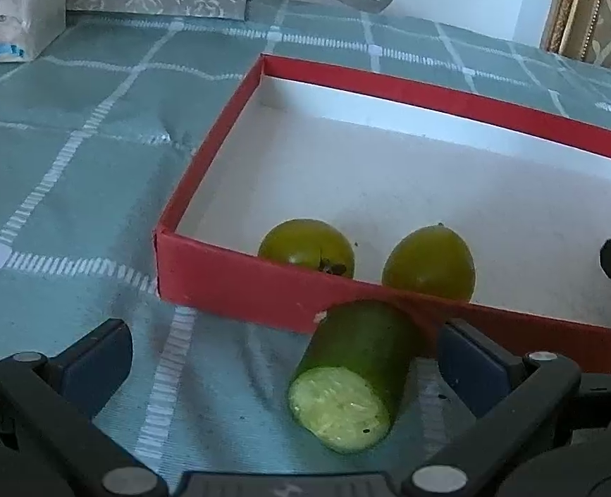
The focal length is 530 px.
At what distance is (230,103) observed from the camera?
10.11 inches

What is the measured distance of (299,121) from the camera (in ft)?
1.046

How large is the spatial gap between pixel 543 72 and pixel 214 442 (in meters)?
0.532

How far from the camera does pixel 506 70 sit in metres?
0.489

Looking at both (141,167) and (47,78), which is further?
(47,78)

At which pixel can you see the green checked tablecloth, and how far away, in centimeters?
[45, 181], 23.6 centimeters

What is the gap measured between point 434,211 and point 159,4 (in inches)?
12.77

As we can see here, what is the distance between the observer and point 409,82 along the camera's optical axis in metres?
0.318

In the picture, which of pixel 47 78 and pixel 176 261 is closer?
pixel 176 261

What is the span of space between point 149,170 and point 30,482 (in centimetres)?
21.5

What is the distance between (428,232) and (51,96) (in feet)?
0.827

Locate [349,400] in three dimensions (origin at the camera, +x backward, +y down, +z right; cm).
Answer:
(-14.9, 4.4, 1.3)

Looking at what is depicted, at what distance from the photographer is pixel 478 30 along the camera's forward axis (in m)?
0.746

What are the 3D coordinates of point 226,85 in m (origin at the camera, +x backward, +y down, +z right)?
(-0.347, -0.111, -0.054)

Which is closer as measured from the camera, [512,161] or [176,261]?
[176,261]

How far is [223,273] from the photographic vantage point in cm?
17.5

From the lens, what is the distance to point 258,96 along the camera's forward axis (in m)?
0.320

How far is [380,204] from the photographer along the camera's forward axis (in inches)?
10.33
